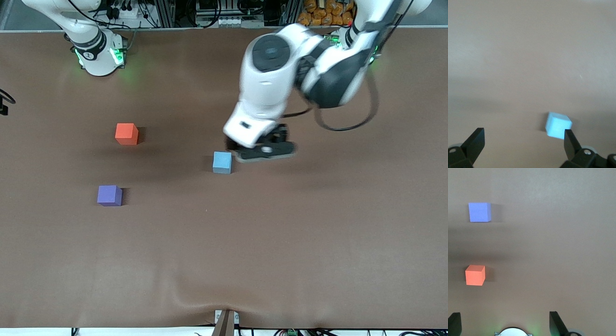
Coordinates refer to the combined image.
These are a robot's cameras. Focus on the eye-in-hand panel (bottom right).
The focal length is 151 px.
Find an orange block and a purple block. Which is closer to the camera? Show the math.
Orange block: at (475, 275), depth ≈ 57.0 cm
Purple block: at (479, 212), depth ≈ 49.2 cm
Depths: 49.2 < 57.0
Closer to the camera: purple block
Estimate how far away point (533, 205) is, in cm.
52.7
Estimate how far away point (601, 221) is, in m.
0.534
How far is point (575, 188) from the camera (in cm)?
50.2
